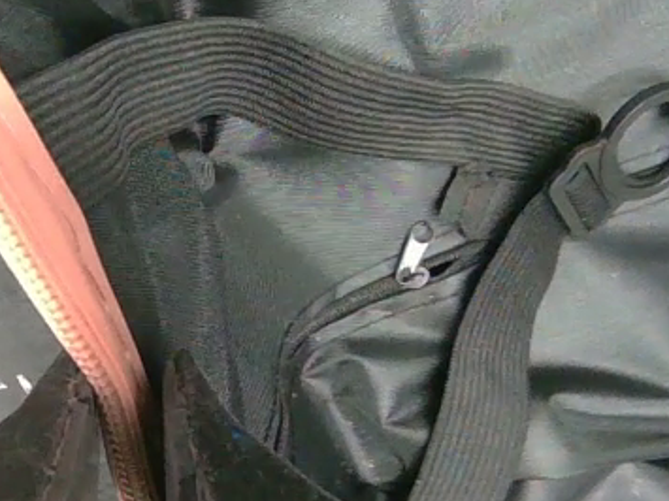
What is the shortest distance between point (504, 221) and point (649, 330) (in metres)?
0.056

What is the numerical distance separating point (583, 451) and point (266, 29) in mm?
160

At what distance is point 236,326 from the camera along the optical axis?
8.70 inches

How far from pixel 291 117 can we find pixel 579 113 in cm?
7.4

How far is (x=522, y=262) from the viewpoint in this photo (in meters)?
0.232

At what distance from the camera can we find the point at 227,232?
8.35 inches

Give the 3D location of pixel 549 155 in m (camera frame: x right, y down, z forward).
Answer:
(0.052, -0.024, 0.224)

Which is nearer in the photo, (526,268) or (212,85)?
(212,85)

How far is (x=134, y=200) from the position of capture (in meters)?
0.164

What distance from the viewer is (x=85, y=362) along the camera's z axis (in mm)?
117

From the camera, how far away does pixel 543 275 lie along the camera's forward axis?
23.7 cm

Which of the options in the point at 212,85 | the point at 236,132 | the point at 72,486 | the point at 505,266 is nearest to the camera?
the point at 72,486

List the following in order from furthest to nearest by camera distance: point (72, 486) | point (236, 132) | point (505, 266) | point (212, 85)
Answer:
point (505, 266)
point (236, 132)
point (212, 85)
point (72, 486)

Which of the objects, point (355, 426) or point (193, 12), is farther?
point (355, 426)

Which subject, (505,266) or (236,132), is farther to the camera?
(505,266)

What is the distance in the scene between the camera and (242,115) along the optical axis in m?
0.184

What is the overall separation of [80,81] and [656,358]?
0.604ft

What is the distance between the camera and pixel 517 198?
0.753 feet

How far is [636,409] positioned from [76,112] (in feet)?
0.619

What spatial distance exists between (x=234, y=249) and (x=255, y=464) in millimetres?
129

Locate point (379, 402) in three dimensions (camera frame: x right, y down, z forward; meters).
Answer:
(0.012, 0.044, 0.244)

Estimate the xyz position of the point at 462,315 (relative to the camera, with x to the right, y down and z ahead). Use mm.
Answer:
(33, 18, 236)

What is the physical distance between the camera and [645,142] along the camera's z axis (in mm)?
229
